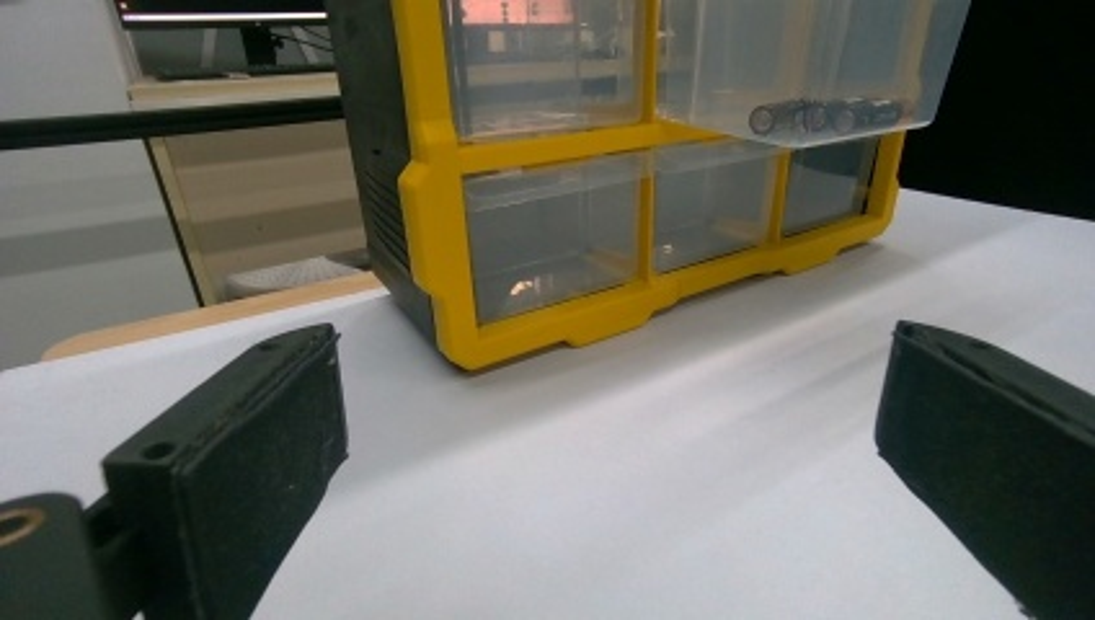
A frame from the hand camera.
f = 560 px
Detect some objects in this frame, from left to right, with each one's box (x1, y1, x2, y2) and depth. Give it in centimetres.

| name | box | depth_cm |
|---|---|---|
| small black metal part | [0, 326, 346, 620] | 6.9 |
| yellow drawer storage cabinet | [328, 0, 968, 369] | 28.0 |
| clear plastic drawer | [444, 0, 646, 142] | 26.6 |
| clear plastic drawer | [465, 155, 643, 323] | 30.5 |
| clear plastic drawer | [653, 142, 783, 271] | 36.8 |
| clear plastic drawer | [661, 0, 968, 147] | 24.5 |
| small black metal part | [749, 98, 808, 137] | 25.1 |
| clear plastic drawer | [783, 140, 878, 235] | 42.5 |
| small black metal part | [803, 101, 829, 132] | 25.0 |
| small black metal part | [826, 98, 904, 134] | 26.0 |
| small black metal part | [875, 320, 1095, 620] | 8.4 |

